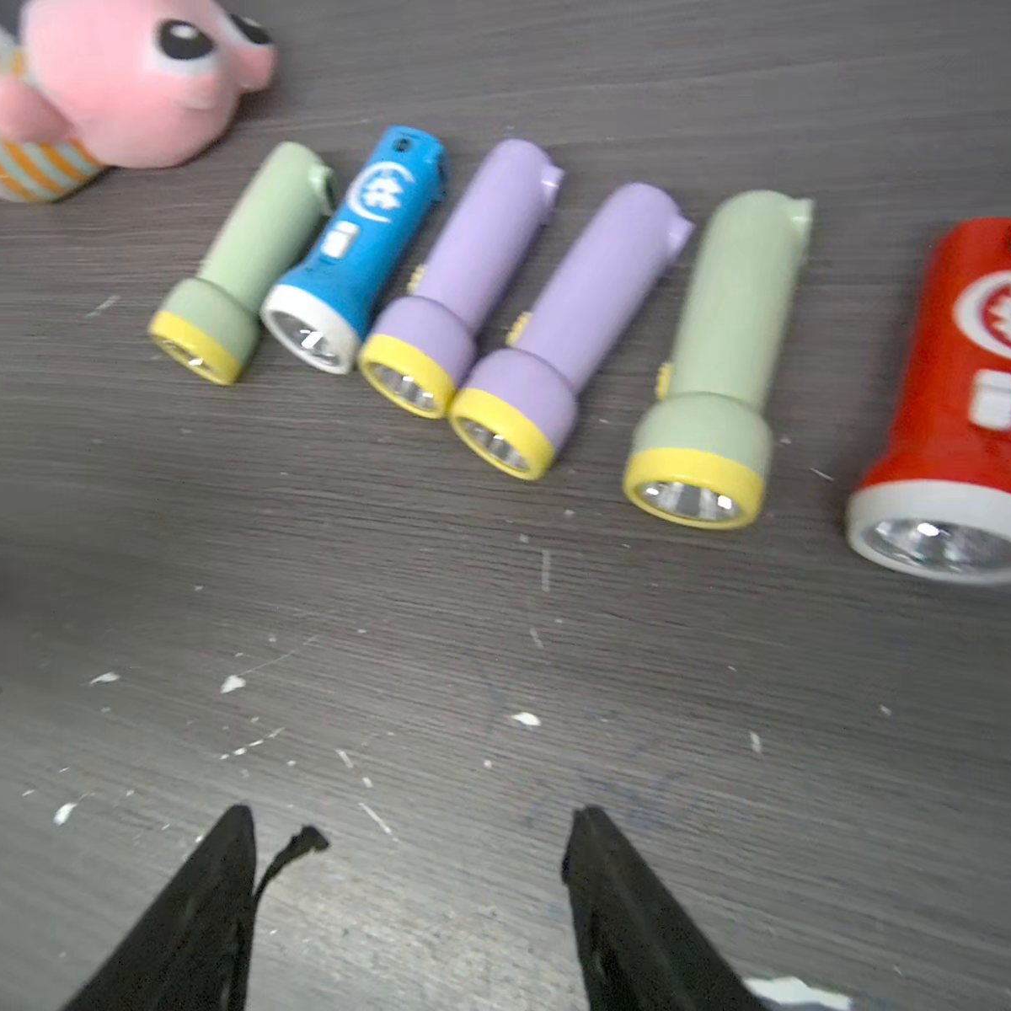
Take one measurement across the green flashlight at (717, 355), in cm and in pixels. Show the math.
Actual size ≈ 12.1 cm
Edges: (687, 525), (746, 192)
Size in pixels = sqrt((746 - 687)^2 + (525 - 192)^2) = 338 px
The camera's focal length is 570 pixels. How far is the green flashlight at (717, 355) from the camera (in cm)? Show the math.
Distance = focal length * actual size / size in pixels = 570 * 12.1 / 338 = 20.4 cm
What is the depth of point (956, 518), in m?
0.162
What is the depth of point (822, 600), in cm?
20.5
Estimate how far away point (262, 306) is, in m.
0.289
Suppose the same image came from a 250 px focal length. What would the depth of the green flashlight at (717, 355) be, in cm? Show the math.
Distance = focal length * actual size / size in pixels = 250 * 12.1 / 338 = 8.9 cm
